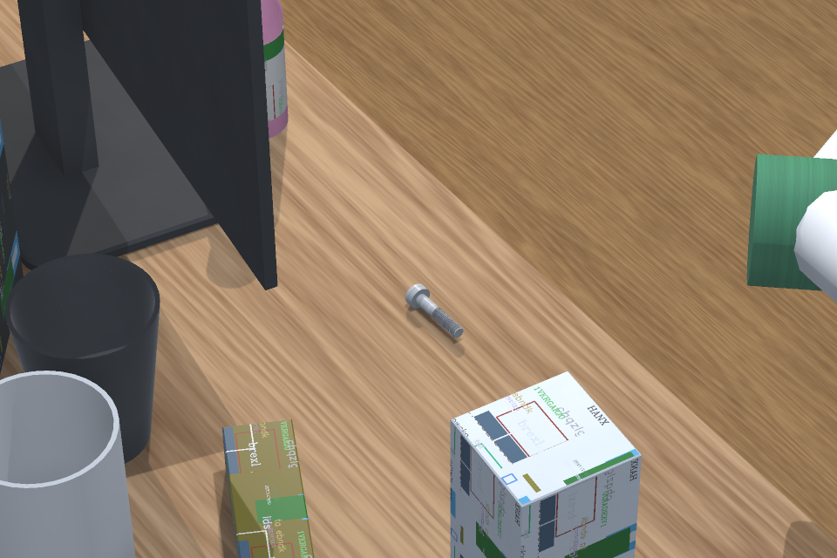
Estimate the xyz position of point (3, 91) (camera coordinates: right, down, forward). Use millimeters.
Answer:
(-292, -132, 1855)

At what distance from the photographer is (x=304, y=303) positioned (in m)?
1.705

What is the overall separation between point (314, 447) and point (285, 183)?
0.251m

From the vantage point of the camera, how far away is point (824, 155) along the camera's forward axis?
1.402m

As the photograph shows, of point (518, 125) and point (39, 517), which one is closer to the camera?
point (39, 517)

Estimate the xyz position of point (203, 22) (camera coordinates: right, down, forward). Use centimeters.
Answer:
(-12.0, -14.4, 147.5)

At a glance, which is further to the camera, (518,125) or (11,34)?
(518,125)

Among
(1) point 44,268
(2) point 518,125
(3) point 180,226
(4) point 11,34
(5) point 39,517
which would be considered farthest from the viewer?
(2) point 518,125

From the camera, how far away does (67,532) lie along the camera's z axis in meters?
1.464

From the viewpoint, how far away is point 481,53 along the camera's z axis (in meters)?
3.284

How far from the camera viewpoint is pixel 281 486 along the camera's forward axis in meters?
1.535

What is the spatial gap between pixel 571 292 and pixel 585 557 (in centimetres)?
159.9

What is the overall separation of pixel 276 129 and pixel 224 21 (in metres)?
0.392

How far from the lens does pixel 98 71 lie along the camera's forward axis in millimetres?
1871

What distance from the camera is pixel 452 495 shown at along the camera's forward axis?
1.393 metres

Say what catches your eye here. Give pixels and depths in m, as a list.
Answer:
- cup [92, 323]: 1.607 m

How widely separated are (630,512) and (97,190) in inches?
21.87

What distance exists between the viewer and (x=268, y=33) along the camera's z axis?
177.2 centimetres
